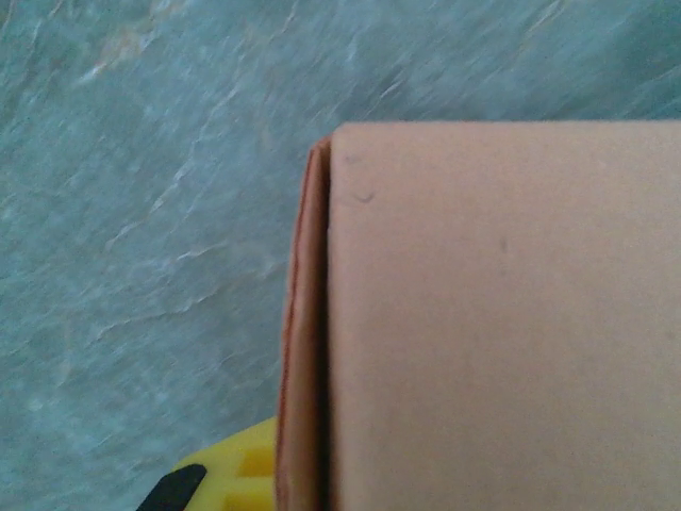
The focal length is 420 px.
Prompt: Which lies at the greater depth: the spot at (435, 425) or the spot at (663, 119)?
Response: That's the spot at (663, 119).

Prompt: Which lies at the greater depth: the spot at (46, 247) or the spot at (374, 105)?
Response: That's the spot at (46, 247).

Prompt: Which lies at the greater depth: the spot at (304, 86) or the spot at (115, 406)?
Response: That's the spot at (115, 406).

